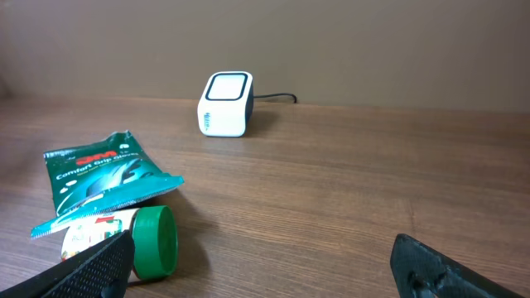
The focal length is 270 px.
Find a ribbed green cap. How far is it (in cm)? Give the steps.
Location: (155, 228)
Edges: (153, 207), (157, 277)
Size in the image = sqrt((157 - 153)**2 + (277 - 207)**2) = 70 px
Actual size ~ 6.4 cm
Distance = focal length * actual size / size in the image = 270 * 6.4 / 70 = 24.7 cm
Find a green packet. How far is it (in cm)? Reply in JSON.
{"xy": [108, 177], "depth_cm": 36.1}
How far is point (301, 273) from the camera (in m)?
0.26
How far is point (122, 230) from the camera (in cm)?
23.5
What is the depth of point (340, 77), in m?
0.55
